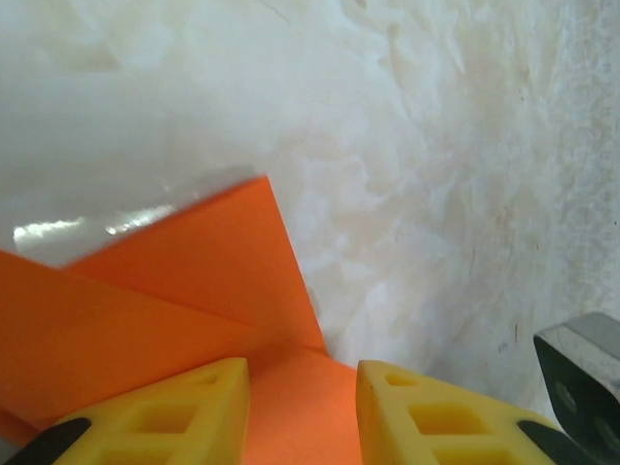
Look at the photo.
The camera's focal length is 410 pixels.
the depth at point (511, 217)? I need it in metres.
0.221 m.
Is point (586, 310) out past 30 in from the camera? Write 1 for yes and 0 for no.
0
